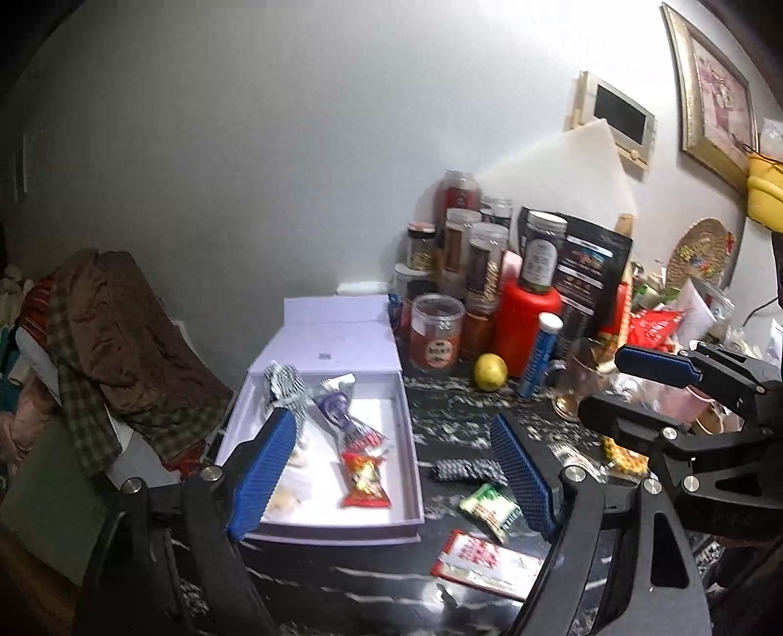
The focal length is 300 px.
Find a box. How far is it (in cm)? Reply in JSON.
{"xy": [411, 471], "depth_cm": 30.5}
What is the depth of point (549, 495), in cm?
6.5
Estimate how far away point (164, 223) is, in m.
0.613
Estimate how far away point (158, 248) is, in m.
0.652
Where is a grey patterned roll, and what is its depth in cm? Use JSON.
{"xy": [470, 472], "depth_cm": 31.8}
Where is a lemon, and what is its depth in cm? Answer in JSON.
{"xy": [490, 372], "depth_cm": 44.1}
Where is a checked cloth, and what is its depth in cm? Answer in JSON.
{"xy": [284, 386], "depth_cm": 35.3}
